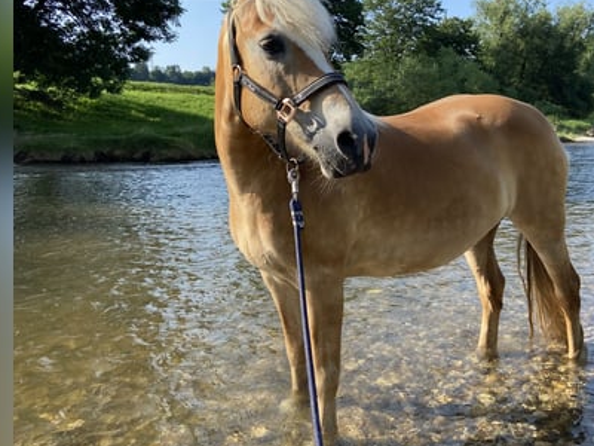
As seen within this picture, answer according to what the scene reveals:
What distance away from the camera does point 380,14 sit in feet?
134

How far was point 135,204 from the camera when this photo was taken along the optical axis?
447 inches

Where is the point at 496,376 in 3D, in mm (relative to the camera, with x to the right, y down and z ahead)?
(1437, 1086, 4031)

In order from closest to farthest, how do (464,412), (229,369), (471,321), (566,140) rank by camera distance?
(464,412) < (229,369) < (471,321) < (566,140)

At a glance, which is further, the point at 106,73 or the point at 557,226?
the point at 106,73

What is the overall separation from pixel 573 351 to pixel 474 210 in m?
1.60

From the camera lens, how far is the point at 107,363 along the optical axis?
4337mm

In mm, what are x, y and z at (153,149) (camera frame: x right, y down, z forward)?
(-5032, -2667, 19972)

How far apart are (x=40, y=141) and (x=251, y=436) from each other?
57.4 ft

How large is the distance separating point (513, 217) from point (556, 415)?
1.33m

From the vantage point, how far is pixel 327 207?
287 centimetres

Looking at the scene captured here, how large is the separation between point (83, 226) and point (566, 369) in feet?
24.1

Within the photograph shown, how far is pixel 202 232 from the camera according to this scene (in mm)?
8970

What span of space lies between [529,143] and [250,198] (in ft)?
7.22

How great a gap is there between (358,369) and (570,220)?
264 inches

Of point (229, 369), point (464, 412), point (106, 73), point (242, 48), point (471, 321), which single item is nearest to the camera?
point (242, 48)

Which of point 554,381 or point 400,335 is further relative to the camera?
point 400,335

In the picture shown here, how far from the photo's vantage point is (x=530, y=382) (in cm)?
391

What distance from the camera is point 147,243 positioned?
26.8ft

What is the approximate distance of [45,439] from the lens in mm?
3359

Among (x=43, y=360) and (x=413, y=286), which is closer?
(x=43, y=360)

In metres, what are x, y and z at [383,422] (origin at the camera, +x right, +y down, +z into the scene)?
(0.53, 1.18, 3.44)

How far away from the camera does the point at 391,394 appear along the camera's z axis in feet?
12.4
